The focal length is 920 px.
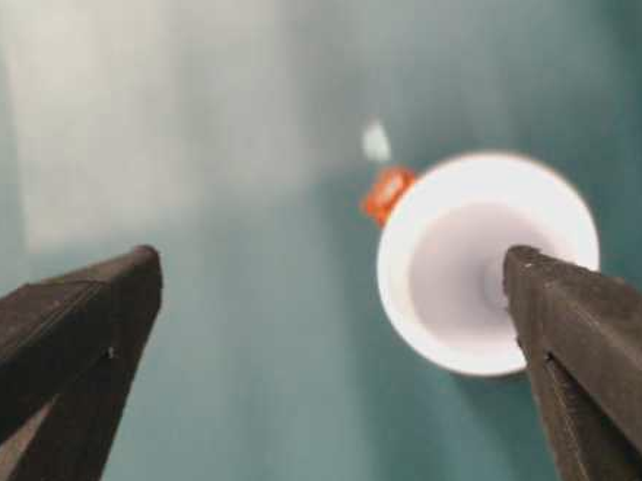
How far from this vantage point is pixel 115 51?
0.50m

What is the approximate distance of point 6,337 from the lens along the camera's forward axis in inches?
3.15

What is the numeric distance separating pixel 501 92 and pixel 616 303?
1.211ft

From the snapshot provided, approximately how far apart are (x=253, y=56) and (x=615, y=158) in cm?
19.0

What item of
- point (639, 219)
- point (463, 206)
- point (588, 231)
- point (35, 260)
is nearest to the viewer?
point (588, 231)

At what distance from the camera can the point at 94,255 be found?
46.4 cm

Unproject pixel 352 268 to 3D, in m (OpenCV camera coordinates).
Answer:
(0.015, 0.014, 0.436)

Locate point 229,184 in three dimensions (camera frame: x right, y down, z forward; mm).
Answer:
(-45, -28, 461)

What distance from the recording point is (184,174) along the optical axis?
46.8 centimetres

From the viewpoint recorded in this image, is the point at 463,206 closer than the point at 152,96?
Yes

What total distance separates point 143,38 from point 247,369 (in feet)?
0.62

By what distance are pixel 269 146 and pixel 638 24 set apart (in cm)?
19.1

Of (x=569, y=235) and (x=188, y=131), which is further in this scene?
(x=188, y=131)

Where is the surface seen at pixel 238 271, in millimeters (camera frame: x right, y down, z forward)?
(-40, 15, 447)

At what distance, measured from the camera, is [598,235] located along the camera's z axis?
1.365 ft

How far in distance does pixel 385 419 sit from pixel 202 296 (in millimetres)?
108

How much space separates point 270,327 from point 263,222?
5.3 cm

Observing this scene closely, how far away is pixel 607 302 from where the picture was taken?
91 millimetres

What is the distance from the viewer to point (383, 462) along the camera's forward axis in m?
0.41

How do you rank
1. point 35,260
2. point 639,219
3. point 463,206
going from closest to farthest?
point 463,206 < point 639,219 < point 35,260

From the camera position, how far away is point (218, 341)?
1.439ft

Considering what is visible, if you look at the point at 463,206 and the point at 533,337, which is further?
the point at 463,206

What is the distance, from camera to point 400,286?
0.35 metres
